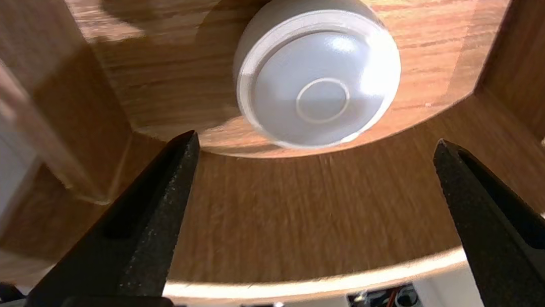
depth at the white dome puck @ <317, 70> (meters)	0.145
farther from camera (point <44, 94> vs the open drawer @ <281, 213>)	open drawer @ <281, 213>
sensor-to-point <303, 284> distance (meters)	0.192
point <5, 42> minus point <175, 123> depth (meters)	-0.101
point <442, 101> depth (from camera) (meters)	0.238
